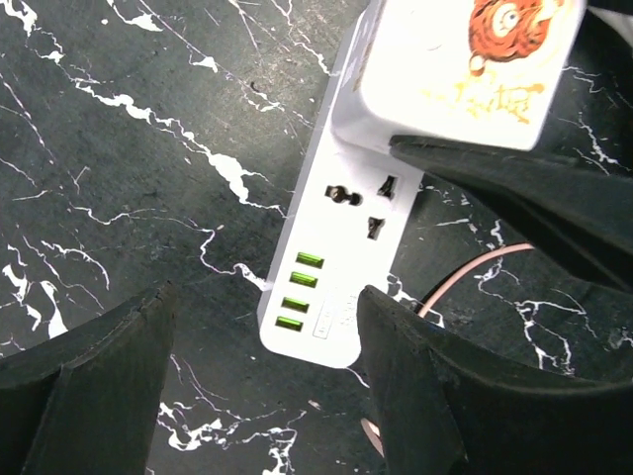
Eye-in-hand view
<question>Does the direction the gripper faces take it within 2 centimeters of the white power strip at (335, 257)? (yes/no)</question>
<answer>No</answer>
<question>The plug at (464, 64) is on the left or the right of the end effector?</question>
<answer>right</answer>
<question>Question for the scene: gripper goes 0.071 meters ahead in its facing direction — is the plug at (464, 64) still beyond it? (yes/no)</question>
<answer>No</answer>
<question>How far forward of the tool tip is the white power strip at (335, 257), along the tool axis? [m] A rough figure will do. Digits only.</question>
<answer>0.03</answer>
